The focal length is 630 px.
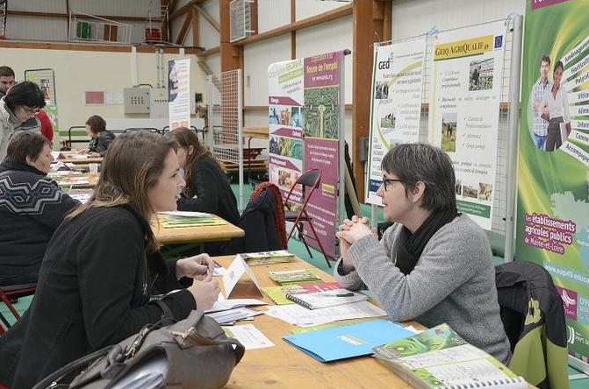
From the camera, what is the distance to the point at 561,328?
169cm

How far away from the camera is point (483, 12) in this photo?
237 inches

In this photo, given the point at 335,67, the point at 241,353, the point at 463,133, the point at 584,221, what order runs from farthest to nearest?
the point at 335,67 > the point at 463,133 > the point at 584,221 > the point at 241,353

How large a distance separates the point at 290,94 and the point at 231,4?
6583 mm

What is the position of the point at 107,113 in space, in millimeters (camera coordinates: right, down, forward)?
(-4129, -1792, 13935)

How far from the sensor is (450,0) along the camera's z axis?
648 cm

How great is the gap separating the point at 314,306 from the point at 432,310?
1.21ft

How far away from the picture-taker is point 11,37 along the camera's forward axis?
15200 mm

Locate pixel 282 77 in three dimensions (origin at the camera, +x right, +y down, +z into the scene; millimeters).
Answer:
(-124, -1187, 6378)

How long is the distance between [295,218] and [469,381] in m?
4.18

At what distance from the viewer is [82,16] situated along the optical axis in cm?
1551

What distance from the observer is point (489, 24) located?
3.46 meters

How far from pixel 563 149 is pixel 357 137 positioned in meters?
4.48

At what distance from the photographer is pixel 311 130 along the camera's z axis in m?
5.78

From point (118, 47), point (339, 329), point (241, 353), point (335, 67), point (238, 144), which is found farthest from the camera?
point (118, 47)

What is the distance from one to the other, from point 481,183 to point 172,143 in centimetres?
224

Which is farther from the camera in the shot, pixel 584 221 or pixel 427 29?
pixel 427 29

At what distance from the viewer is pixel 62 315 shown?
5.08ft

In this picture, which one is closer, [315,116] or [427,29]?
[315,116]

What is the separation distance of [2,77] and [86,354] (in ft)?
19.1

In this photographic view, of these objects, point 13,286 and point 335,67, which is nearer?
point 13,286

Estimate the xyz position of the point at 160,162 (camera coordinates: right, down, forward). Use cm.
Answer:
(-37, -9, 174)

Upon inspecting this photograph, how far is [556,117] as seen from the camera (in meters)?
3.07
